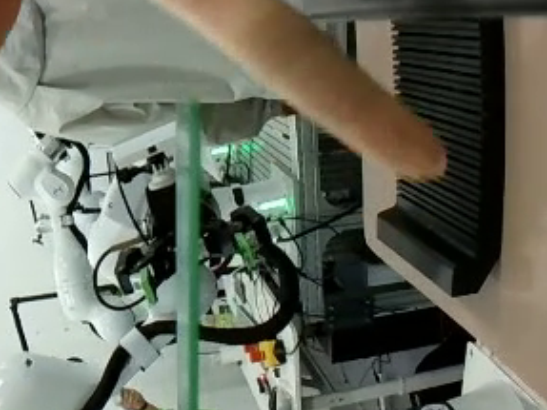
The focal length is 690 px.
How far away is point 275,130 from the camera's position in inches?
78.52

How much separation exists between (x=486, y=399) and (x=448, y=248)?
308 mm

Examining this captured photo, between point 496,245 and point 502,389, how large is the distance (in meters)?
0.33

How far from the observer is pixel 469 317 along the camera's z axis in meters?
0.67

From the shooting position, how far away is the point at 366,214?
2.969 ft

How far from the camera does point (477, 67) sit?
562 millimetres

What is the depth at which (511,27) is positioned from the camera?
1.774ft

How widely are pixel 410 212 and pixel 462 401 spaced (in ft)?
0.95

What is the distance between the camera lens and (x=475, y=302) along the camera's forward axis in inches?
25.78

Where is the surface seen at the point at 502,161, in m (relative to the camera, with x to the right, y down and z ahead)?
(0.201, -0.040, 0.581)

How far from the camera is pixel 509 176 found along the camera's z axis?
1.895 ft

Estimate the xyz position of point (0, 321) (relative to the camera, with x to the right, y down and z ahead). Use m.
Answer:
(-2.281, 0.972, 5.401)

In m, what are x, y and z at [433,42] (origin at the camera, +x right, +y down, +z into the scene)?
(0.154, -0.153, 0.630)

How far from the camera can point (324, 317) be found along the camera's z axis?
2.04 m

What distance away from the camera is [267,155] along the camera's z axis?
210.2 centimetres
